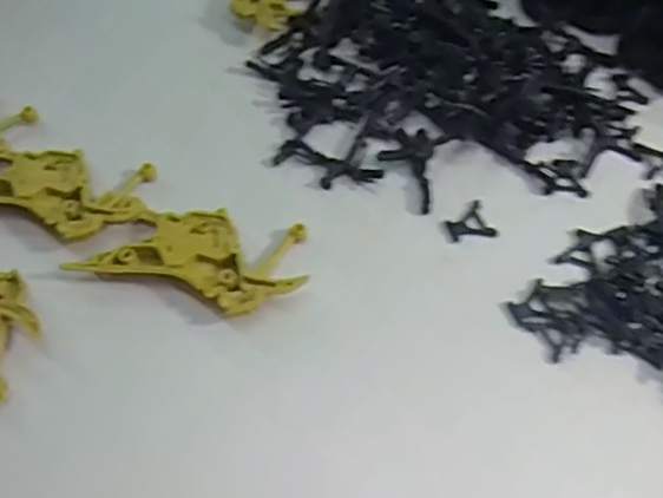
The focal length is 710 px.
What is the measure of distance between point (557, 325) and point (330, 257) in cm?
10.3

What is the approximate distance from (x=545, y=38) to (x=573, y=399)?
0.195 metres

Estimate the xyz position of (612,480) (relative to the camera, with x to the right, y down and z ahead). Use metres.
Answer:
(0.110, 0.090, 0.277)

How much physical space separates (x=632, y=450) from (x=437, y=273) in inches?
4.21

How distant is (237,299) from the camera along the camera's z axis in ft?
0.991

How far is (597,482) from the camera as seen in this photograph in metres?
0.279

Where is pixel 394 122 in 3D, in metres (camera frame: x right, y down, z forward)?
(0.032, -0.064, 0.356)

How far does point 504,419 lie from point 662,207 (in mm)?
125

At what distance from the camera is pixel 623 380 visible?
29.3 cm

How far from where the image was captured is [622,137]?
1.145ft

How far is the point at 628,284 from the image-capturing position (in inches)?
12.01

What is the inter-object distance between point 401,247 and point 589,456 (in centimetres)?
11.8

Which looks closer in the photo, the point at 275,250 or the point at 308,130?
the point at 275,250

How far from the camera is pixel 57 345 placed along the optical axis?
0.312m

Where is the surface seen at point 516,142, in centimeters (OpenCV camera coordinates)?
(8.9, -5.2, 34.4)

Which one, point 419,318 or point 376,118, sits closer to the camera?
point 419,318

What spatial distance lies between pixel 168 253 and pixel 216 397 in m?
0.067

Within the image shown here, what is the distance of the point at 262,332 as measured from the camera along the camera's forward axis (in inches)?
12.21

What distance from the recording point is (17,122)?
0.365 metres

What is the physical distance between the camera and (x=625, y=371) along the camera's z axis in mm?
294

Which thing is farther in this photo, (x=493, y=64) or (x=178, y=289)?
(x=493, y=64)
